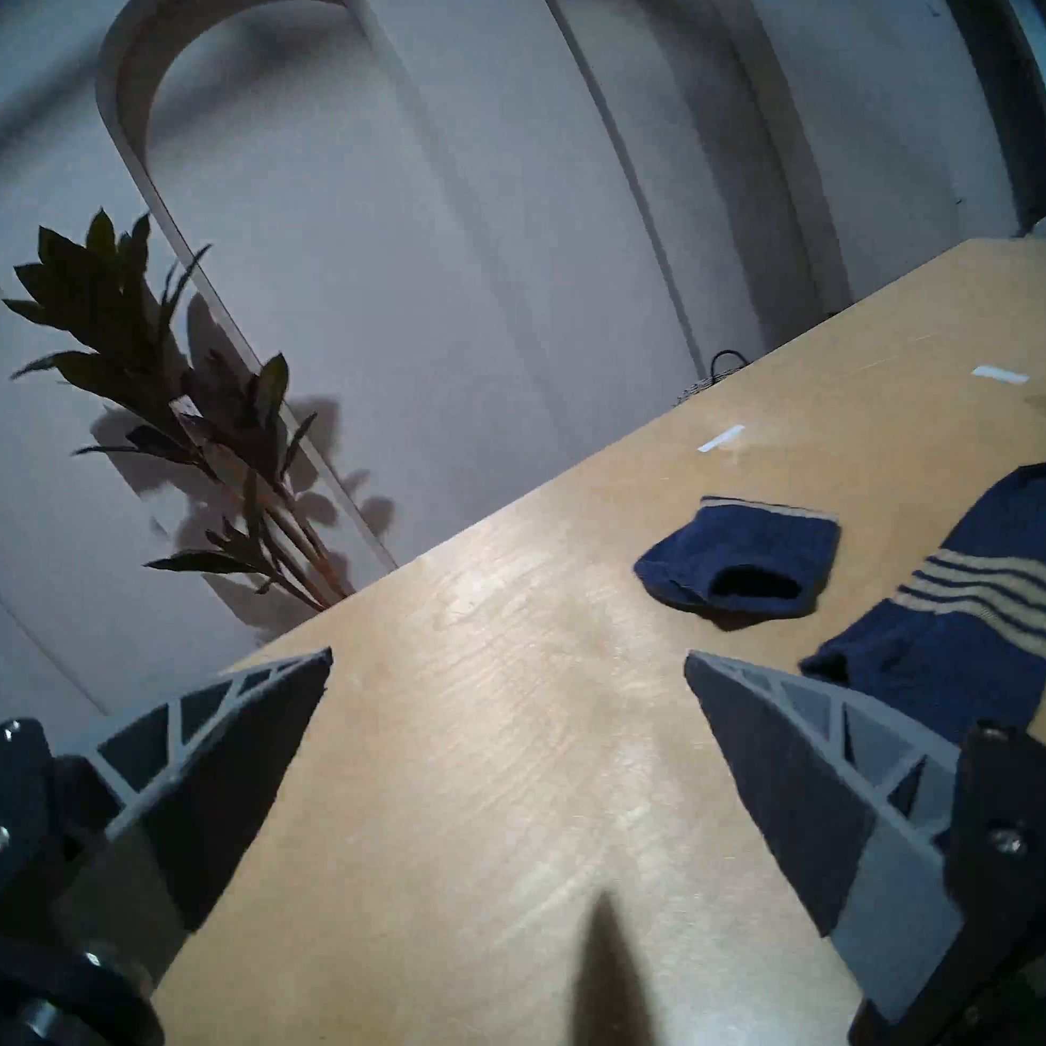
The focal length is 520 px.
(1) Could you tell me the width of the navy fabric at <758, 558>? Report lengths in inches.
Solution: 4.3 inches, roughly.
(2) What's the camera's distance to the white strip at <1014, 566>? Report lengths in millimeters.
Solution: It's roughly 198 millimeters from the lens.
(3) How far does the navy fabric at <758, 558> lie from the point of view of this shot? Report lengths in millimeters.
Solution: Roughly 256 millimeters from the viewpoint.
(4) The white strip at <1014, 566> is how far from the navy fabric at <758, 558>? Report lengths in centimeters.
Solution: Roughly 11.8 centimeters.
